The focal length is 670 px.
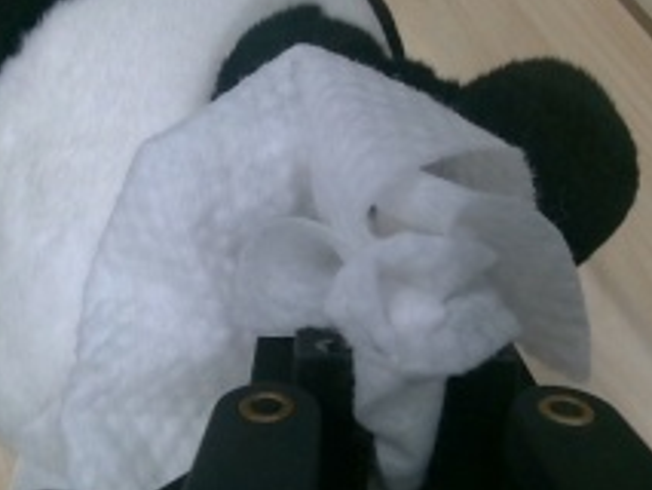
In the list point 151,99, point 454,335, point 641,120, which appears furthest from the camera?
point 641,120

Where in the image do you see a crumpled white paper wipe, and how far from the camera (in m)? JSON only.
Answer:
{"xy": [381, 264], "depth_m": 0.080}

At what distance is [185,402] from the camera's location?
0.095 metres

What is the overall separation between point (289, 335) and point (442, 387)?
0.023m

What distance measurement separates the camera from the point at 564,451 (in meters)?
0.064

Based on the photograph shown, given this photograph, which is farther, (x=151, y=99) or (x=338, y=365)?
(x=151, y=99)

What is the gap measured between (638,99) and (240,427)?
0.259 m

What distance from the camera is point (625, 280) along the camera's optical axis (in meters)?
0.245

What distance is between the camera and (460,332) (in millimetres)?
78

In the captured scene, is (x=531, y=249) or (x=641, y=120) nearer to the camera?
(x=531, y=249)

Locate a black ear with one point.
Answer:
(561, 145)

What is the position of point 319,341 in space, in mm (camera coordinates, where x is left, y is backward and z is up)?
(1, -83, -12)

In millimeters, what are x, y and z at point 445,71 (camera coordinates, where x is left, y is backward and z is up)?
(-50, -284, 73)

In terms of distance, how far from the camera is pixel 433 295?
79 millimetres

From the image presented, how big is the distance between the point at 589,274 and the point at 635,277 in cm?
1.7

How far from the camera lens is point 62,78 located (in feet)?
0.475

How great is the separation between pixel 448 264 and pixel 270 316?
27 mm

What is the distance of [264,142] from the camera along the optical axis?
0.097 metres

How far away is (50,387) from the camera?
4.60 inches
